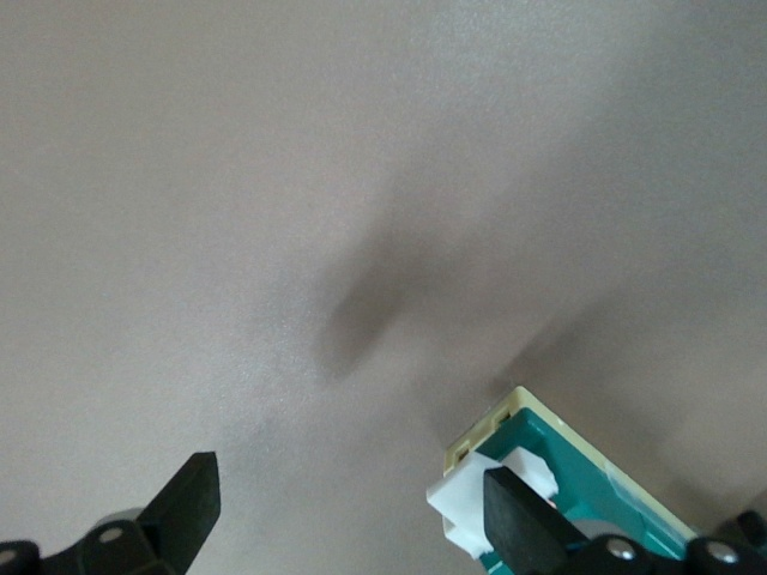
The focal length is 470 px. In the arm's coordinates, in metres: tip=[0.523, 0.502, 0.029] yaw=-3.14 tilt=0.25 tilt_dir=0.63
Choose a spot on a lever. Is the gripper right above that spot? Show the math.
Lever: pixel (461, 501)
Where the gripper would land: (373, 416)
Offset right in the image: about 0.038 m
Offset up in the image: about -0.005 m
Image right, in the arm's axes = (cos(yaw), sin(yaw)) = (cos(-3.14), sin(-3.14)) = (-1.000, -0.002)
Image up, in the arm's axes = (-sin(yaw), cos(yaw)) = (0.002, -1.000)
Move = offset right * image right + offset up * image up = 0.038 * (-1.000, -0.002) + (-0.005) * (0.002, -1.000) = (-0.038, 0.005) m
New position = tip + move = (0.523, 0.502) + (-0.038, 0.005) = (0.485, 0.507) m
Distance to move = sqrt((-0.038)^2 + 0.005^2) = 0.038 m
Lined up (within 0.02 m)? 0.038 >= 0.02, so no
